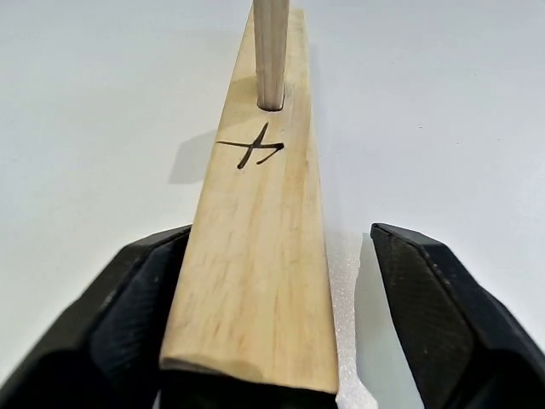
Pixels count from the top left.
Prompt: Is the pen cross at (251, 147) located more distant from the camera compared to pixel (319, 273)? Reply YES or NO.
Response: YES

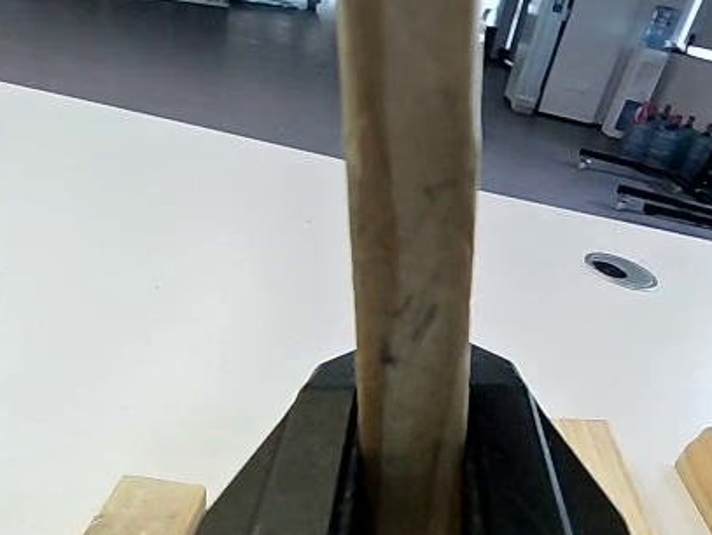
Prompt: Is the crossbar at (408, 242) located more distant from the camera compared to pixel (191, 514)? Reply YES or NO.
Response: NO

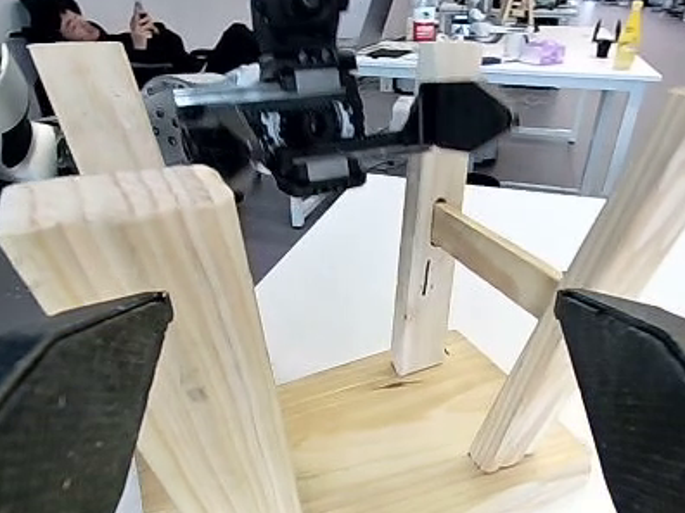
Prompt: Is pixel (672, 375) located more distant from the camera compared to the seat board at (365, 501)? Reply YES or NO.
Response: NO

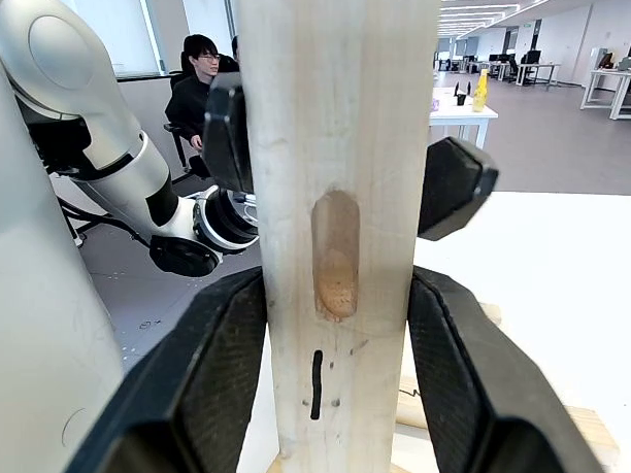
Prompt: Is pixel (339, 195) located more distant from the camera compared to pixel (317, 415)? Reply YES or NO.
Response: NO

